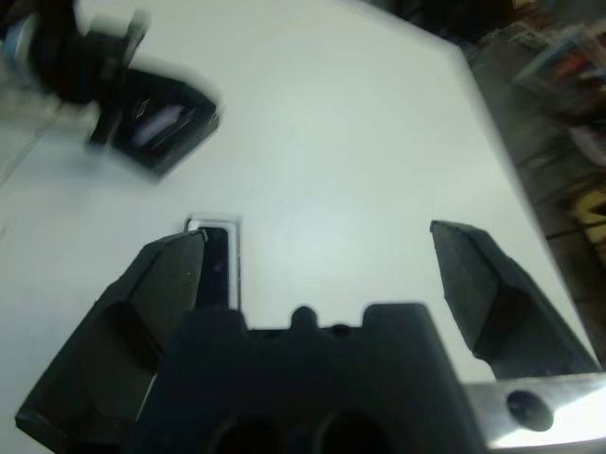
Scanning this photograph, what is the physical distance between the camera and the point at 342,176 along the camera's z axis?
0.418 metres

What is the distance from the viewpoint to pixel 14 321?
204 mm

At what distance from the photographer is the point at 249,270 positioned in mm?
295

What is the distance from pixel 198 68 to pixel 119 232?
0.286 meters

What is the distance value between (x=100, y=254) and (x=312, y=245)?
0.688 feet

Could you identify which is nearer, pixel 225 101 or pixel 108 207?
pixel 108 207

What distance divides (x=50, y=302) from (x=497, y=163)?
2.544 ft

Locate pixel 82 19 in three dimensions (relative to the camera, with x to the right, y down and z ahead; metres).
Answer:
(-0.323, -0.314, 0.377)

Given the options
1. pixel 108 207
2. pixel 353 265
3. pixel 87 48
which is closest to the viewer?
pixel 87 48

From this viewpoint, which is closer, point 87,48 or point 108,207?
point 87,48

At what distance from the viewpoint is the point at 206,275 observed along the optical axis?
25.5 cm

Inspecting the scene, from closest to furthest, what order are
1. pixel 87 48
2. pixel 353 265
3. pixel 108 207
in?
pixel 87 48 → pixel 108 207 → pixel 353 265

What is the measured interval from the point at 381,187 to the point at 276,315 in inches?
10.41

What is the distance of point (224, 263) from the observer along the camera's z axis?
26.5 cm

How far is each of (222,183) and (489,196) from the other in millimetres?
499

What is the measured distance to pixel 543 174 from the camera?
7.550ft

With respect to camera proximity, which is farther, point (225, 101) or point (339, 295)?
point (225, 101)

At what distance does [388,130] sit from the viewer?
0.523 m

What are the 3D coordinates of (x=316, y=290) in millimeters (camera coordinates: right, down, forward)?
(4, 53, 312)

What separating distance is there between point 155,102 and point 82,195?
0.375 feet

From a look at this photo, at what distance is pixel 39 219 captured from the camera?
0.803 feet

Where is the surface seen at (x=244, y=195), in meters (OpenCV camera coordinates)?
(-0.082, -0.057, 0.338)

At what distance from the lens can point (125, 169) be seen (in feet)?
0.975
